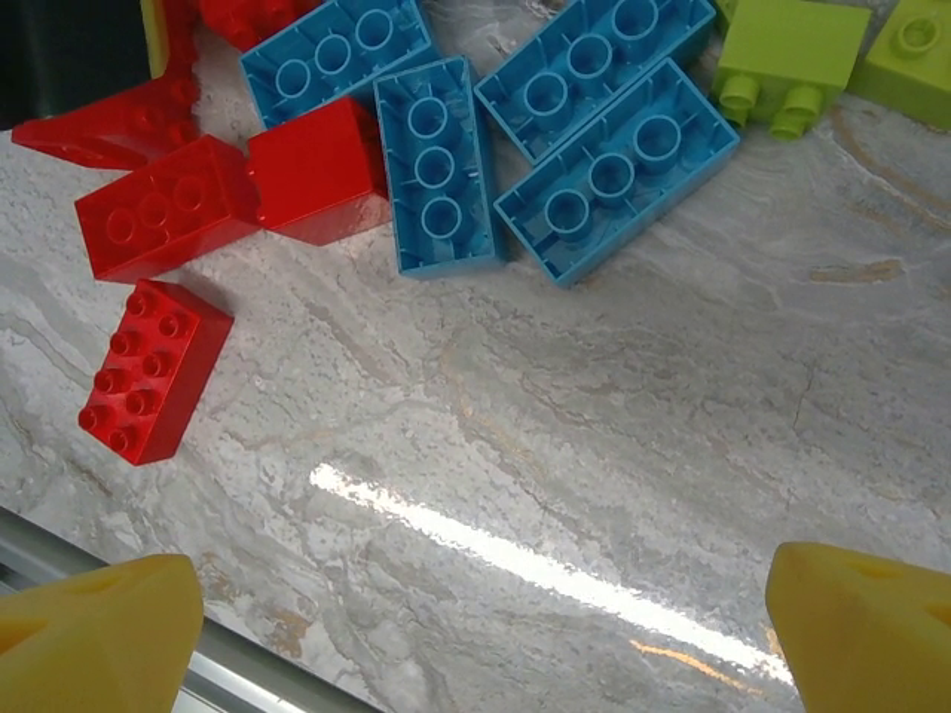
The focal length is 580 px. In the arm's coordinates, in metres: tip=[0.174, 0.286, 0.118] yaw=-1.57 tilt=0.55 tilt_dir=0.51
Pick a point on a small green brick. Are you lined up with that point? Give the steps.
Small green brick: pixel (791, 51)
Where the gripper would land: (571, 472)
Error right in the image ~ 0.062 m
Error up in the image ~ 0.114 m
Image right, in the arm's axes = (cos(yaw), sin(yaw)) = (cos(-1.57), sin(-1.57)) = (0.001, -1.000)
Image up, in the arm's axes = (-sin(yaw), cos(yaw)) = (1.000, 0.001)
Move = error right * image right + error up * image up = 0.062 * (0.001, -1.000) + 0.114 * (1.000, 0.001) = (0.114, -0.062) m
New position = tip + move = (0.174, 0.286) + (0.114, -0.062) = (0.288, 0.224) m
Length of the move = sqrt(0.114**2 + (-0.062)**2) = 0.130 m
Lined up (within 0.02 m)? 0.130 >= 0.02, so no
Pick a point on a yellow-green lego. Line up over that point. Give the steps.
Yellow-green lego: pixel (902, 75)
Where the gripper would land: (571, 472)
Error right in the image ~ 0.091 m
Error up in the image ~ 0.110 m
Image right, in the arm's axes = (cos(yaw), sin(yaw)) = (cos(-1.57), sin(-1.57)) = (0.001, -1.000)
Image up, in the arm's axes = (-sin(yaw), cos(yaw)) = (1.000, 0.001)
Move = error right * image right + error up * image up = 0.091 * (0.001, -1.000) + 0.110 * (1.000, 0.001) = (0.110, -0.091) m
New position = tip + move = (0.174, 0.286) + (0.110, -0.091) = (0.284, 0.195) m
Length of the move = sqrt(0.110**2 + (-0.091)**2) = 0.143 m
Lined up before moving (within 0.02 m)? 0.143 >= 0.02, so no
